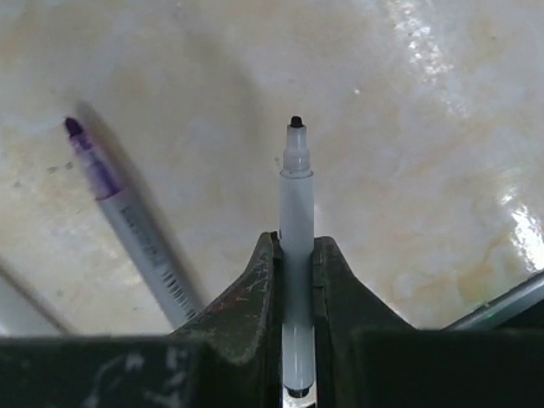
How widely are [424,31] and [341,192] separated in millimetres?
59

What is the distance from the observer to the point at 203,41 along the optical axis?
0.14 m

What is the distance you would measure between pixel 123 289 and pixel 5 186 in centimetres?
5.2

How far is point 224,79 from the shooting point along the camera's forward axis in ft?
0.49

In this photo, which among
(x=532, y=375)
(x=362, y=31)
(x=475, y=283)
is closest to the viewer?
(x=532, y=375)

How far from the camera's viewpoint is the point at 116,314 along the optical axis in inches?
7.29

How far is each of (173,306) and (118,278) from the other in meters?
0.02

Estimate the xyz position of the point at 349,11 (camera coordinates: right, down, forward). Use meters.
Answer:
(0.023, -0.057, 0.140)

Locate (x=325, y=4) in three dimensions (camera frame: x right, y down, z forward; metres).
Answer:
(0.016, -0.059, 0.139)

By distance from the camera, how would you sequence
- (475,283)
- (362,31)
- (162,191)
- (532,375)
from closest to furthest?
(532,375)
(362,31)
(162,191)
(475,283)

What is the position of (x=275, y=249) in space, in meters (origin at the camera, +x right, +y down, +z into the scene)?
(0.001, 0.013, 0.139)

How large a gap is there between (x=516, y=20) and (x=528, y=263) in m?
0.09

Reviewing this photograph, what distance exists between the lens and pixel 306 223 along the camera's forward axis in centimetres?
13.1

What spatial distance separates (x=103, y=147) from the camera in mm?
157

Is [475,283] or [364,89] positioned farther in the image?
[475,283]

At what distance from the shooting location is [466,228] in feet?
0.57

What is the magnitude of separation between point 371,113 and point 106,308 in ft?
0.39

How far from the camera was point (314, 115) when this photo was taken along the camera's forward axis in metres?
0.15

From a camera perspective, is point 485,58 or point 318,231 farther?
point 318,231

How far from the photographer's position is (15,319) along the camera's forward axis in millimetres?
174

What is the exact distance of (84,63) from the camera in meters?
0.14

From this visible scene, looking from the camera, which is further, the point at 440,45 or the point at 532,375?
the point at 440,45

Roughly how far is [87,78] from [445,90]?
0.11 metres
